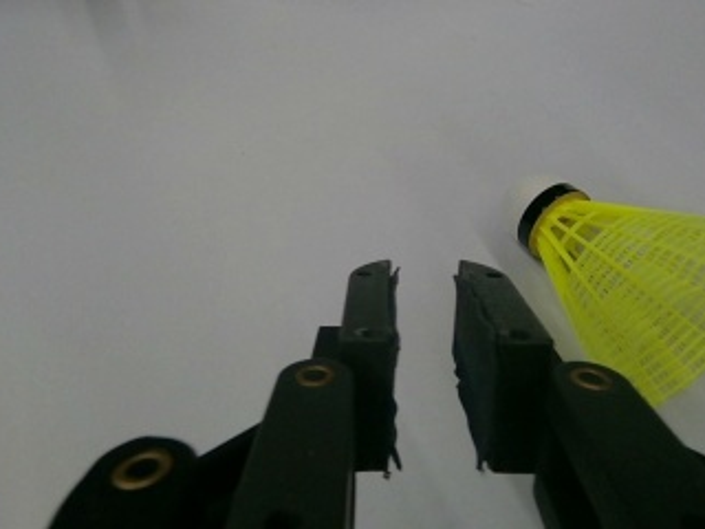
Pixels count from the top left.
**I need to know: is the surface at [164, 333] over 0.11 m from the camera?**
yes

**What distance separates the surface at [424, 142] from the camera in meters? Leave out the unit.**
0.206

**I need to know which is nearer the camera, the surface at [452, 221] or the surface at [406, 40].**
surface at [452, 221]

**More than 0.4 m between the camera and the surface at [146, 23]?**
no

**How far is the surface at [25, 287] from me, looking through this camera in meters? Leave out the unit.**
0.209

**From the camera, how far is the surface at [342, 258] in meters? Leave out the unit.**
0.186

**need distance the surface at [164, 333] to the surface at [342, 258]
Answer in meters. Leave out the unit.**
0.074

